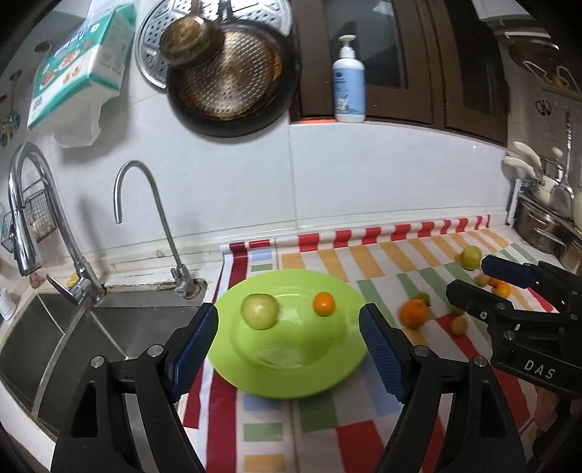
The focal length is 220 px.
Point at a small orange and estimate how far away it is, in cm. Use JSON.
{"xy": [324, 304], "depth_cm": 28.8}
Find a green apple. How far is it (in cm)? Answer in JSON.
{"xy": [259, 311], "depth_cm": 26.9}
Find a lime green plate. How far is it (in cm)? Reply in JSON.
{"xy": [313, 375], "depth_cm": 21.3}
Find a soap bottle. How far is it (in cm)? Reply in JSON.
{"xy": [348, 84], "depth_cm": 31.8}
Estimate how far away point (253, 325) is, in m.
0.270
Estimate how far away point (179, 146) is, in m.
0.345
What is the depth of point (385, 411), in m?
0.171
